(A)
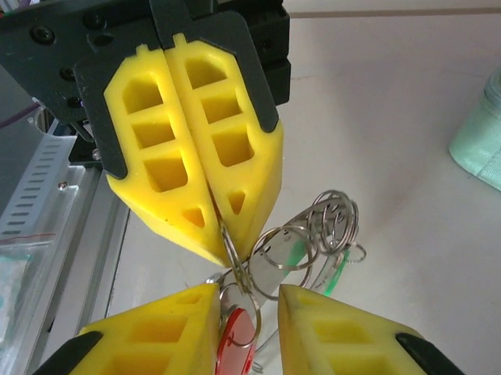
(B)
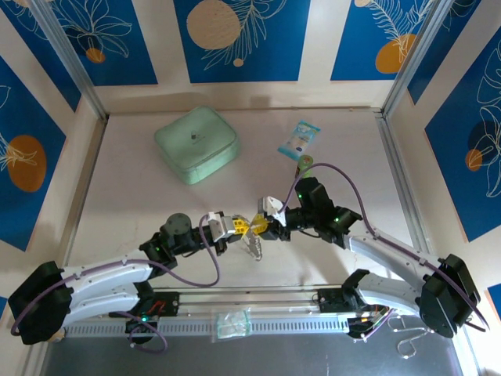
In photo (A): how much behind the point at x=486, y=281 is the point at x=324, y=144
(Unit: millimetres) The point at x=324, y=144 is 107 millimeters farther back.
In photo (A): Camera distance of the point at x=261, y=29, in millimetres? Somewhere near 126 millimeters.
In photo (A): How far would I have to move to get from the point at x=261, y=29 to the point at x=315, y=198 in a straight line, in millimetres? Approximately 229 millimeters.
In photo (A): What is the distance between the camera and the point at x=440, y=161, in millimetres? 365 millimeters.
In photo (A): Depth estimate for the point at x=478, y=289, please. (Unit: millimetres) Maybe 273 millimeters.
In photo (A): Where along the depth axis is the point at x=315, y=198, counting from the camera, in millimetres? Around 333 millimeters.
